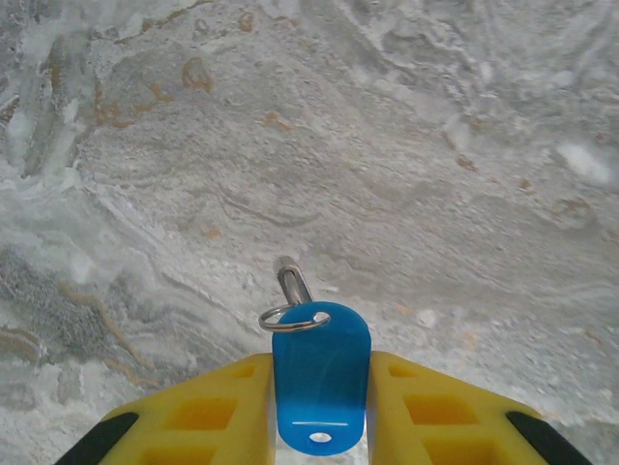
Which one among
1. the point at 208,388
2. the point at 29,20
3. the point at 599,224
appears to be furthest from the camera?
the point at 599,224

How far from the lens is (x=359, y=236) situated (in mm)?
193

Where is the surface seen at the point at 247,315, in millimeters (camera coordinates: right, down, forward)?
(-34, 42, 195)

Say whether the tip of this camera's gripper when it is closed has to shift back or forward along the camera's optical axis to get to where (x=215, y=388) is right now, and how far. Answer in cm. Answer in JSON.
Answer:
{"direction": "back", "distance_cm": 2.1}

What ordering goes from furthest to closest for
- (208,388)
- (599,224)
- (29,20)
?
1. (599,224)
2. (29,20)
3. (208,388)

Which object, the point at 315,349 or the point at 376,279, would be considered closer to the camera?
the point at 315,349

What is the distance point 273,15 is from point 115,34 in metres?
0.074

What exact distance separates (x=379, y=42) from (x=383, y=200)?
7.6 centimetres

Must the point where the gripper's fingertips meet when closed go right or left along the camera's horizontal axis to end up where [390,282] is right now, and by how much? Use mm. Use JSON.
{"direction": "right", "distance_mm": 38}

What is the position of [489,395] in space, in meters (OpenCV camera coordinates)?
(0.032, 0.029, 0.068)

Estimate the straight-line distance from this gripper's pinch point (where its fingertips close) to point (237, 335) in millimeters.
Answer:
112

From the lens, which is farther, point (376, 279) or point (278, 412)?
point (376, 279)

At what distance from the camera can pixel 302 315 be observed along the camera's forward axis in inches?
3.50

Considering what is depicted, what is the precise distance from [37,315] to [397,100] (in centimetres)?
20.9

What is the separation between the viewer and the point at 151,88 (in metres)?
0.179

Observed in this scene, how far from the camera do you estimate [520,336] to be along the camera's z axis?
204 millimetres

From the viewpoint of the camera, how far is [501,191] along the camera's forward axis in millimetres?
194

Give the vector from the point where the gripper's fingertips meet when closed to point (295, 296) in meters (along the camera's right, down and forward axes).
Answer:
(-0.011, -0.003, 0.100)

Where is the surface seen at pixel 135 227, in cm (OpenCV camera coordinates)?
(-8.8, -0.3, 18.6)

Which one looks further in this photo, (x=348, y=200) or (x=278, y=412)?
(x=348, y=200)

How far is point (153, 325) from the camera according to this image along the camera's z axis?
7.58 inches

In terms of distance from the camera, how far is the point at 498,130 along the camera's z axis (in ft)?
0.624

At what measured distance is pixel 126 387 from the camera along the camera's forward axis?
196 mm

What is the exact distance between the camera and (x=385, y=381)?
74 millimetres

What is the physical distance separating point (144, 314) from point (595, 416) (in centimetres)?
25.4

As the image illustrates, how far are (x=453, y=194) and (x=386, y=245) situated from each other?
43 millimetres

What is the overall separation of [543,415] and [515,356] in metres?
0.039
